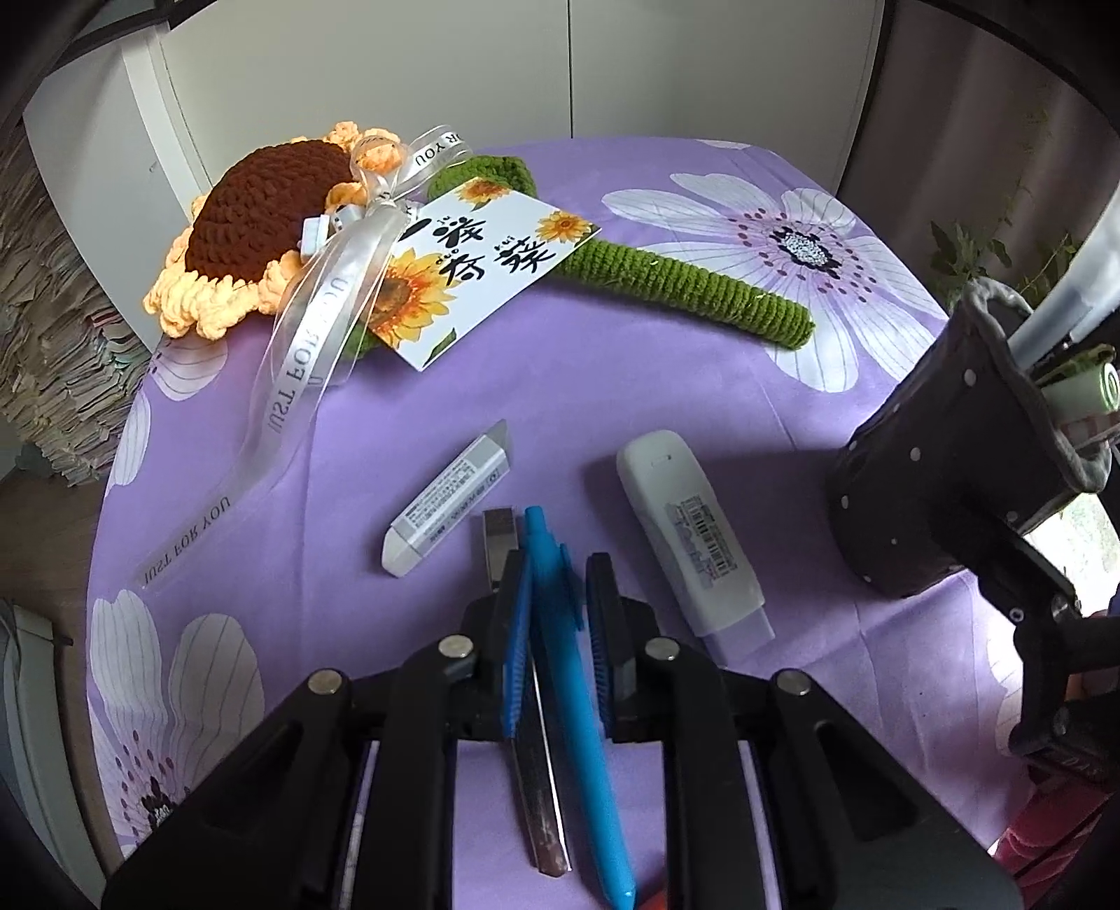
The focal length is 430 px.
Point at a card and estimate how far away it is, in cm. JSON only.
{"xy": [477, 265], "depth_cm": 17.1}
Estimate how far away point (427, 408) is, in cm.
16.8
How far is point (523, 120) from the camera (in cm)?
44.1
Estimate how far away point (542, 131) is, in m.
0.462
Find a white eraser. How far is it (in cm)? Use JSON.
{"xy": [449, 507], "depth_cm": 13.2}
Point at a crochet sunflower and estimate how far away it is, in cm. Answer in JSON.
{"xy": [281, 216], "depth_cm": 17.2}
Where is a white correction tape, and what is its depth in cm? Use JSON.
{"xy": [688, 536], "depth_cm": 12.3}
